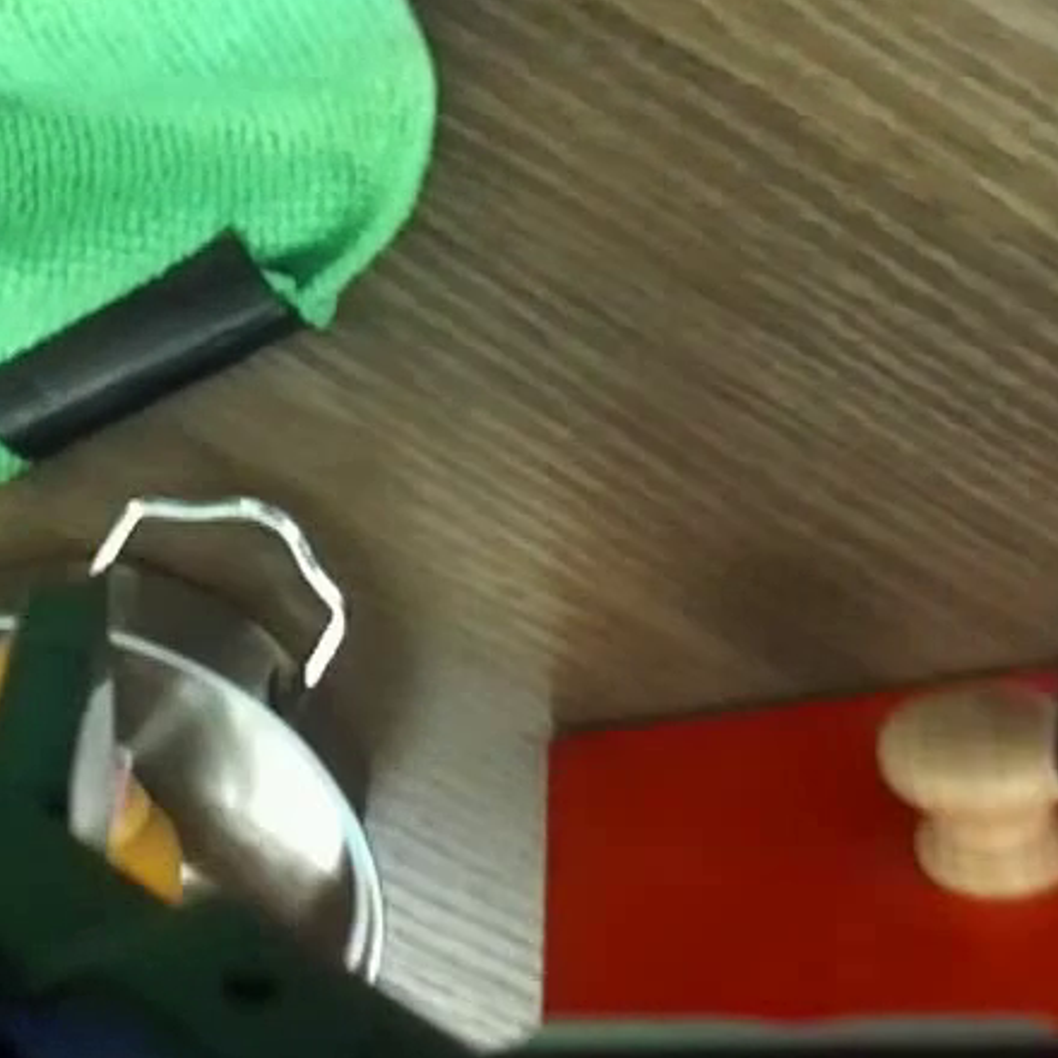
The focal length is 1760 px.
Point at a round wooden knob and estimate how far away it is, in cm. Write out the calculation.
Location: (965, 746)
Endpoints: (959, 689), (994, 898)
Size in pixels = √((994 − 959)² + (898 − 689)²) = 212 px
Actual size ≈ 2.7 cm
Depth = focal length × actual size / size in pixels = 1760 × 2.7 / 212 = 22.4 cm
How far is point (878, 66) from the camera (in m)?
0.231
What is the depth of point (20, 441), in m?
0.260
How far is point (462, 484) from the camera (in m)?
0.267
